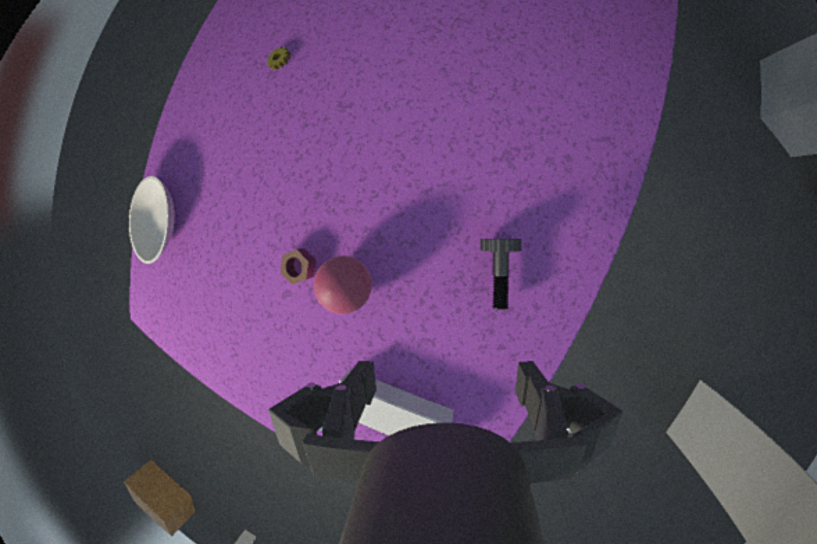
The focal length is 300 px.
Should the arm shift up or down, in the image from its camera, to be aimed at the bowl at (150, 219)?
Should be up.
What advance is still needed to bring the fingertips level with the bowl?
Around 10.4 cm to go.
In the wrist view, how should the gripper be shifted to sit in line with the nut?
12.8 cm to the left and 4.4 cm up to line up with the nut.
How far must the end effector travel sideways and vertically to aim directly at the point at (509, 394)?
The offset is 5.5 cm to the right and 5.8 cm down.
